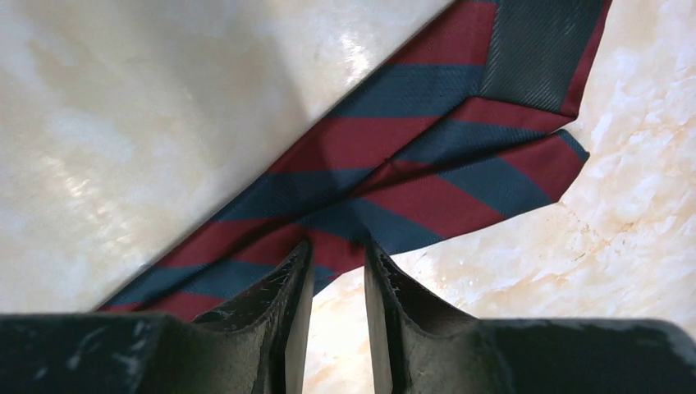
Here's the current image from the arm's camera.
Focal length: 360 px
Where in the image can you see the fabric? Answer: (x=394, y=172)
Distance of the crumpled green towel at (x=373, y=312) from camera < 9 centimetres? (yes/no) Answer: Not in the image
